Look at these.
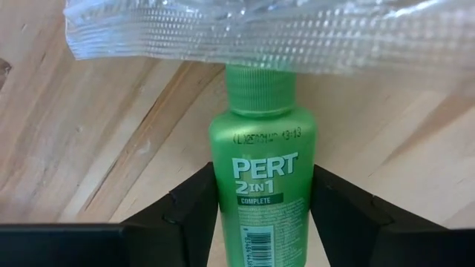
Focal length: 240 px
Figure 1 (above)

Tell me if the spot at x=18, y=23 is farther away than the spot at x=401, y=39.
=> nope
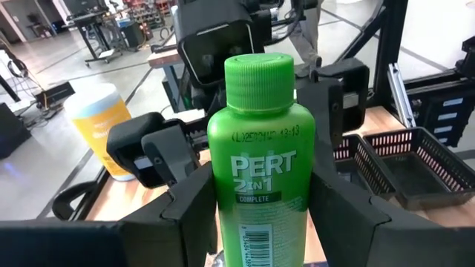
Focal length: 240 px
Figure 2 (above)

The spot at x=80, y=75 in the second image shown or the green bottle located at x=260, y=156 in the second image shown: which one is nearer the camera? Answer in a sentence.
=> That's the green bottle located at x=260, y=156 in the second image shown.
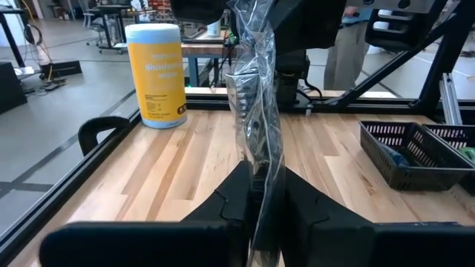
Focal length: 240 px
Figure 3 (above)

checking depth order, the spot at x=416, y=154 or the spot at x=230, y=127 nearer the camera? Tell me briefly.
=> The spot at x=416, y=154, it seems.
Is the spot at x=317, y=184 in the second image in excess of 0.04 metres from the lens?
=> yep
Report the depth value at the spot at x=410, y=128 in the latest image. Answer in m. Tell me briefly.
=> 0.464 metres from the camera.
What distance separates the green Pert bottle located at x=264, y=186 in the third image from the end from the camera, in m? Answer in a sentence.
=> It's 0.078 metres away.
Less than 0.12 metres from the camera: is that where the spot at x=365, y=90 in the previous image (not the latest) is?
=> nope
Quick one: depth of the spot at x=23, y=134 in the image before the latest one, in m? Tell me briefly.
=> Roughly 3.000 metres.
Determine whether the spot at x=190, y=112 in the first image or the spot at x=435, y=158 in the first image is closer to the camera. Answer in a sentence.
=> That's the spot at x=190, y=112 in the first image.
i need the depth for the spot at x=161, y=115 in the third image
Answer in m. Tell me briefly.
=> Roughly 0.533 metres from the viewpoint.
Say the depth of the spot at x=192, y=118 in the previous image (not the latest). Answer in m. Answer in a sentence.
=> The depth is 0.760 metres.
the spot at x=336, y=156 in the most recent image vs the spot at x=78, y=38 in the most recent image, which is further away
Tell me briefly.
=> the spot at x=78, y=38 in the most recent image
